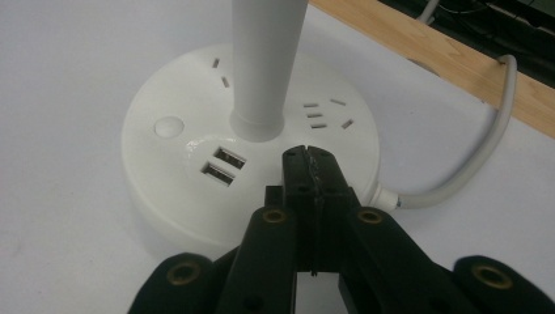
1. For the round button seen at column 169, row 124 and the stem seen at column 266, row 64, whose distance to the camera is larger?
round button
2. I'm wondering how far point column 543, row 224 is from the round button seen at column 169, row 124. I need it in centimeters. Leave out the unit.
20.5
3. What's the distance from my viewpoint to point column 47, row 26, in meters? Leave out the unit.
0.188
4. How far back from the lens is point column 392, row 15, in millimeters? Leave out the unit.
292
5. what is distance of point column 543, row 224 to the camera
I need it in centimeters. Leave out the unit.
15.8
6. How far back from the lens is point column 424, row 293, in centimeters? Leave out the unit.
5.0
